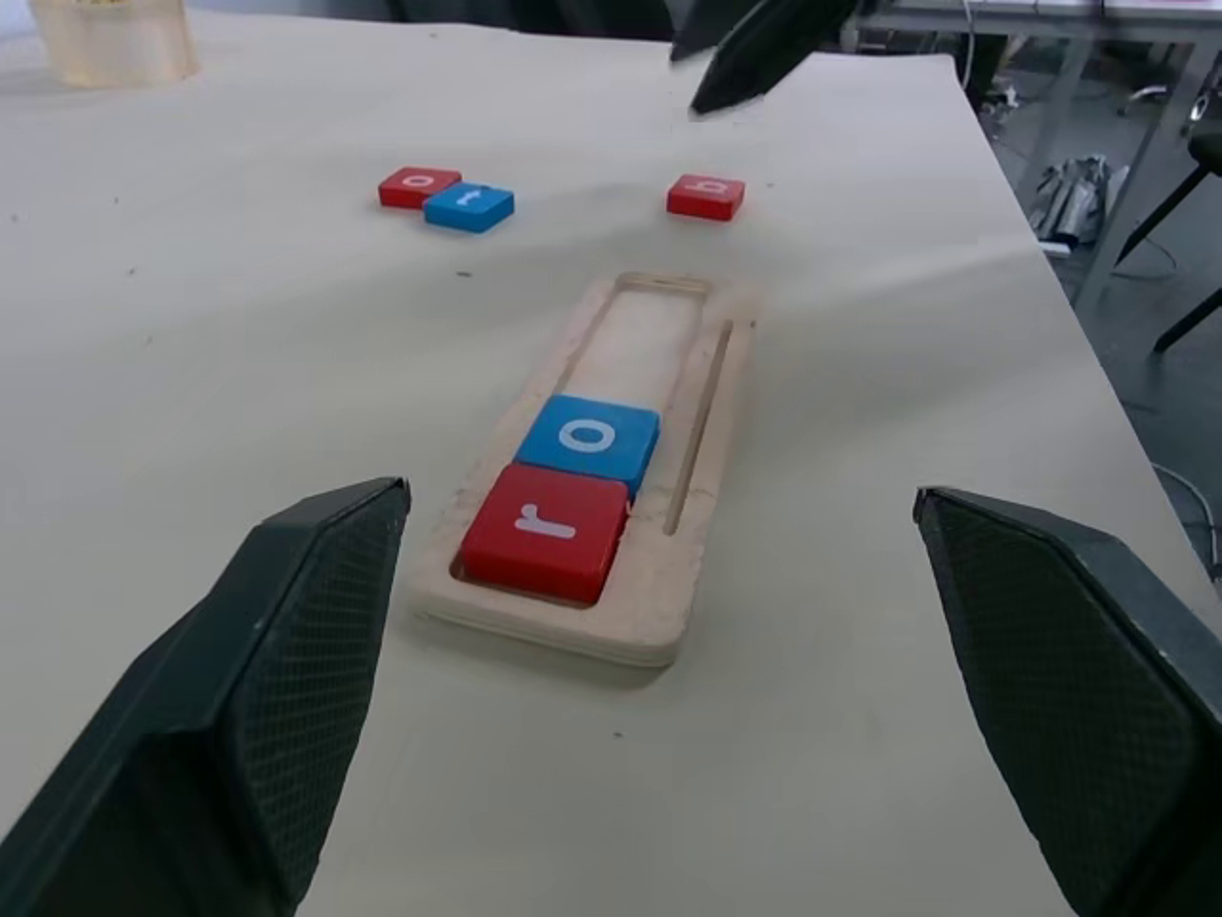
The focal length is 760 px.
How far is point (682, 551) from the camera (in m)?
0.18
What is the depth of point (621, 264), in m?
0.33
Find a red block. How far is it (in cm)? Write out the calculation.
Position in the image: (545, 530)
Opposite edges: (475, 518), (618, 545)
Span in pixels = √((618 - 475)² + (545 - 518)²) = 146 px
Actual span ≈ 3.4 cm
Depth = focal length · actual span / span in pixels = 760 · 3.4 / 146 = 17.7 cm
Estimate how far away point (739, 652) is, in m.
0.17
